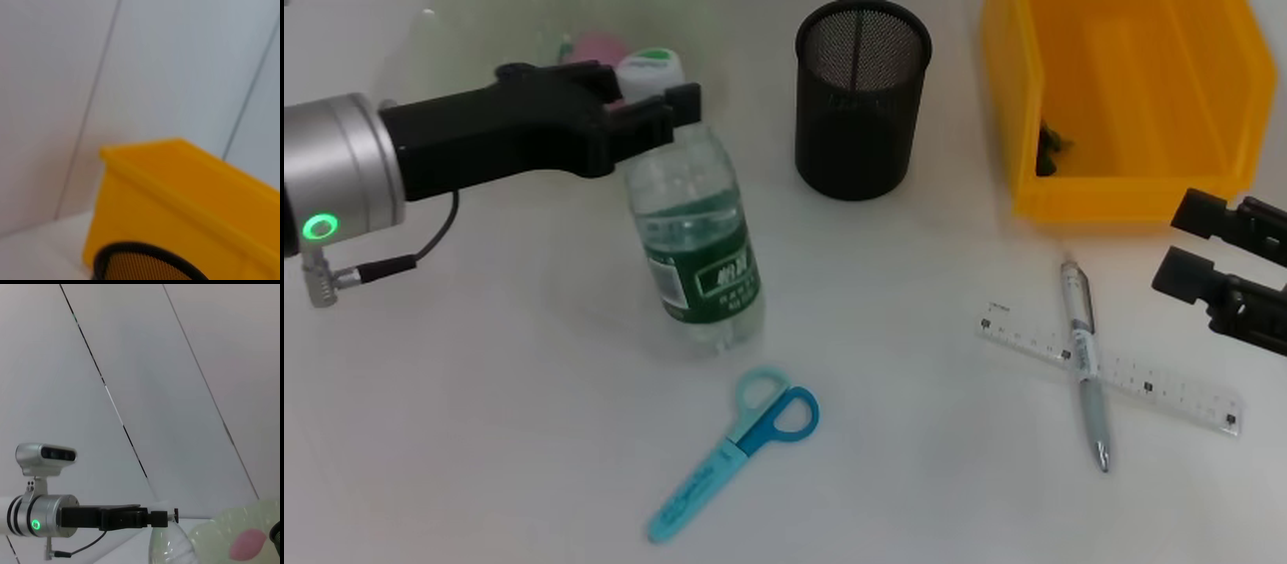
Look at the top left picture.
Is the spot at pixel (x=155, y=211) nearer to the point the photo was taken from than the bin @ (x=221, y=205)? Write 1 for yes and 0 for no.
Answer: 1
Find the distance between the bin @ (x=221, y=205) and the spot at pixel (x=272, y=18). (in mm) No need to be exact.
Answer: 390
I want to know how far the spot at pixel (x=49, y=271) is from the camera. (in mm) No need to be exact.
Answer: 479
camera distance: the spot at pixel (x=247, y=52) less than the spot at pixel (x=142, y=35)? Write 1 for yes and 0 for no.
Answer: 0
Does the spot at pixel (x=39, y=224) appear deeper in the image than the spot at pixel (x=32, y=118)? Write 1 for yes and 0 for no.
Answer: 1
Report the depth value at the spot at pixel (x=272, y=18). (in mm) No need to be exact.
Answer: 818
